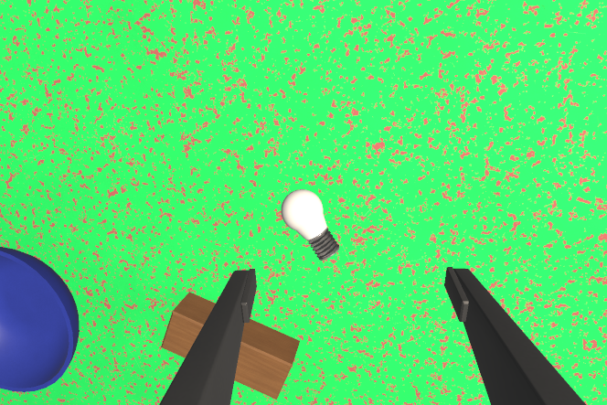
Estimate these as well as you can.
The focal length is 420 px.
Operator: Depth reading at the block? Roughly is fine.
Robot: About 24 centimeters from the camera.
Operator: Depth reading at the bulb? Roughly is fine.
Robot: About 22 centimeters from the camera.
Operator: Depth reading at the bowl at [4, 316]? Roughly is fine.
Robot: About 30 centimeters from the camera.
